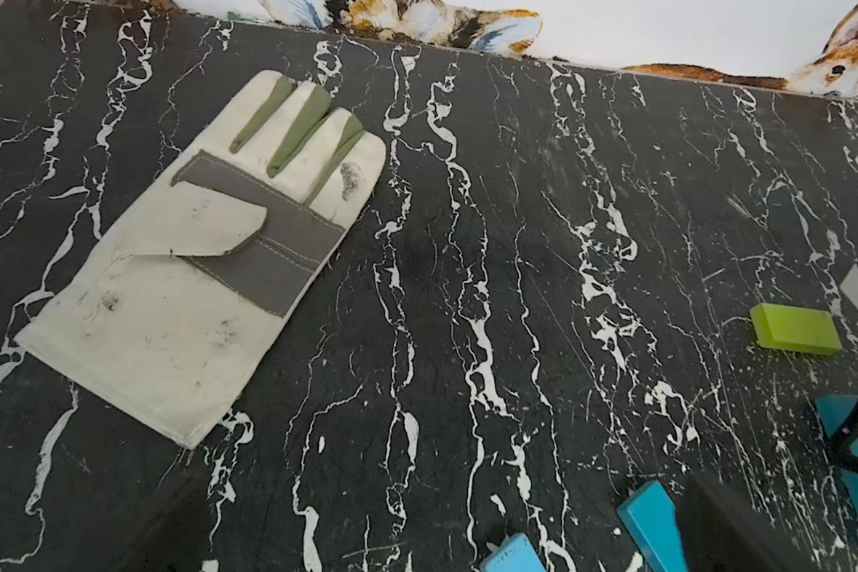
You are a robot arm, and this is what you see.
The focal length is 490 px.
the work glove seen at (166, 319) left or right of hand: Left.
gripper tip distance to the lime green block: 39.1 cm.
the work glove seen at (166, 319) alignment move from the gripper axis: Left 17.1 cm, down 9.8 cm.
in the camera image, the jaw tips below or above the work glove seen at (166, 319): Below.
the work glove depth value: 30.1 cm.
